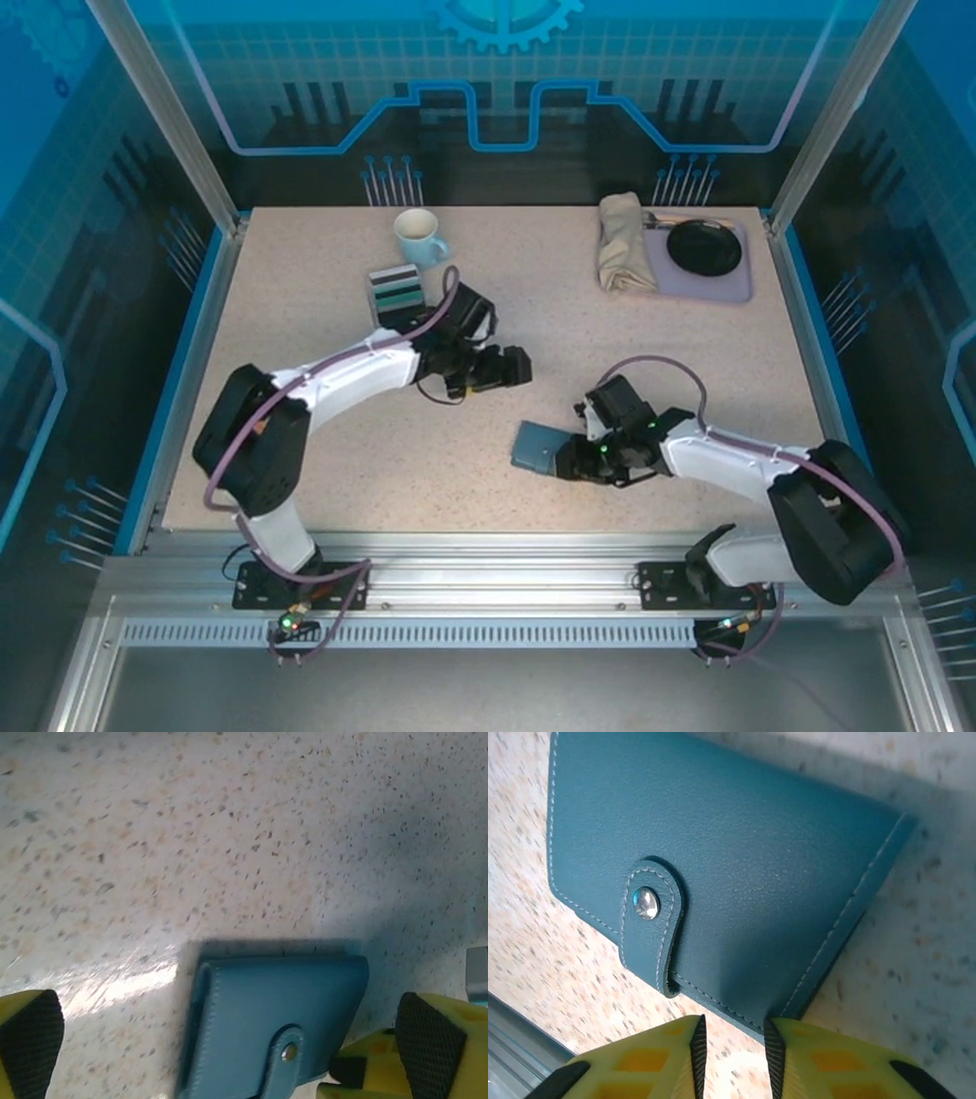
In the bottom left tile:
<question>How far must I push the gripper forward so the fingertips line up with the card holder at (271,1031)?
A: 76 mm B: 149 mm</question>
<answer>A</answer>
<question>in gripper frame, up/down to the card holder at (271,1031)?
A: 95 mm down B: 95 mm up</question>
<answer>A</answer>
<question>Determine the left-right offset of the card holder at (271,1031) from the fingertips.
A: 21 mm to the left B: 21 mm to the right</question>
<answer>B</answer>
